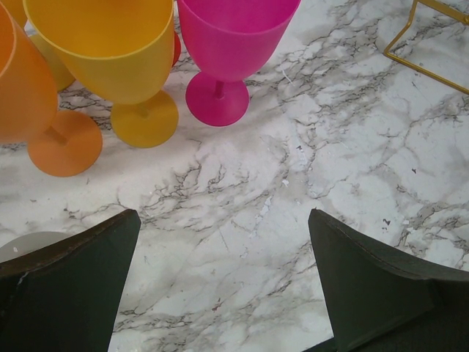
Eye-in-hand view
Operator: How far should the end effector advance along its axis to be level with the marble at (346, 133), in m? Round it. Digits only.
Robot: 0.19
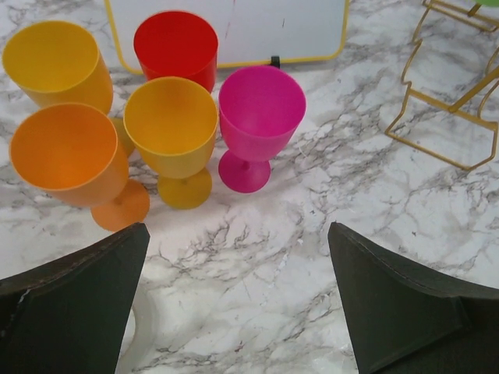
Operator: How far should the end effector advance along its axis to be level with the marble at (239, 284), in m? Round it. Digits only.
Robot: 0.08
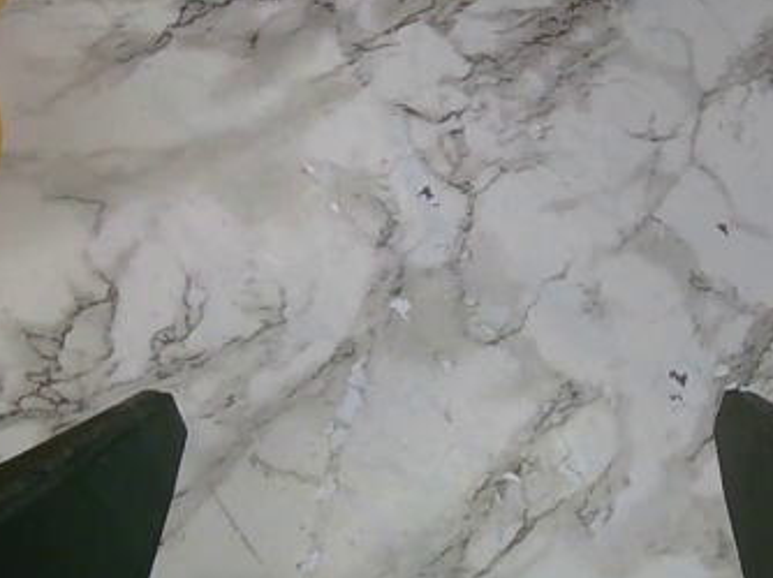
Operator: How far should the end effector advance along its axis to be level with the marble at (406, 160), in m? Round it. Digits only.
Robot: 0.18
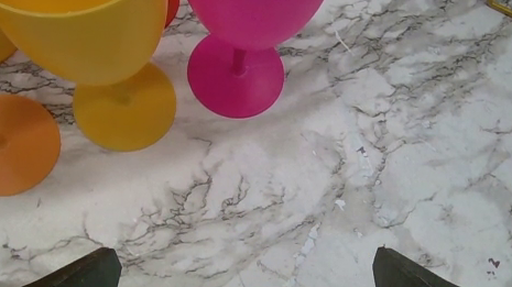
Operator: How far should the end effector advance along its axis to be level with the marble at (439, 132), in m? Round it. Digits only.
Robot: 0.19
